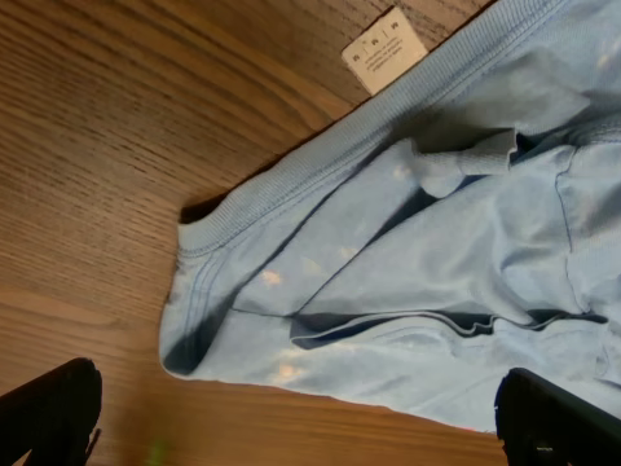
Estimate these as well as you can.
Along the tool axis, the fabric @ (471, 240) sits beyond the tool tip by 11.8 cm.
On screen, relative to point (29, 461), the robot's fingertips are higher.
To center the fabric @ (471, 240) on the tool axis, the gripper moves 8.6 cm to the right and 2.4 cm down.
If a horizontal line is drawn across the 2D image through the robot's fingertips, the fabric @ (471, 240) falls above it.
